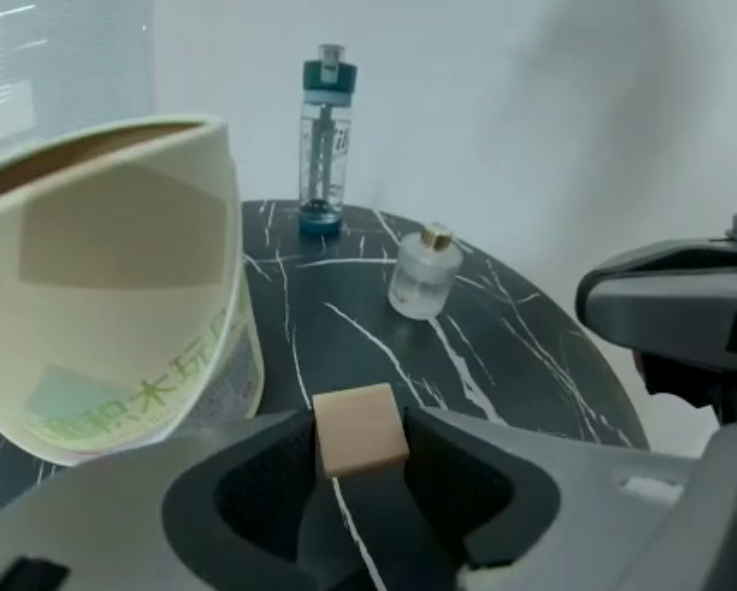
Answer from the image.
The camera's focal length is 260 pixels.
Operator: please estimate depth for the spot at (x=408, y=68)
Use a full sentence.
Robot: Looking through the camera, the spot at (x=408, y=68) is about 16.0 inches away.
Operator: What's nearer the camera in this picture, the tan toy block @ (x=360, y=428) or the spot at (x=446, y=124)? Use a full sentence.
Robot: Between the tan toy block @ (x=360, y=428) and the spot at (x=446, y=124), the one more in the foreground is the tan toy block @ (x=360, y=428).
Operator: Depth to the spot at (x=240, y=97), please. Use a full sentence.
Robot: The spot at (x=240, y=97) lies at roughly 23.0 inches from the camera.
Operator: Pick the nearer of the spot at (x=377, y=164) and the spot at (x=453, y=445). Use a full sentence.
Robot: In the depth comparison of the spot at (x=377, y=164) and the spot at (x=453, y=445), the closer one is the spot at (x=453, y=445).
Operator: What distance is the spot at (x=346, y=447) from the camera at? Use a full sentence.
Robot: From the viewpoint of this photo, the spot at (x=346, y=447) is 4.0 inches away.
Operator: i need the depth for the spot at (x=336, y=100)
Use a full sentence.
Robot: In this image, the depth of the spot at (x=336, y=100) is roughly 10.8 inches.
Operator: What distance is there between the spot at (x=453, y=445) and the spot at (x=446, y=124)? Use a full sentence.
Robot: Between the spot at (x=453, y=445) and the spot at (x=446, y=124), the distance is 21.7 inches.
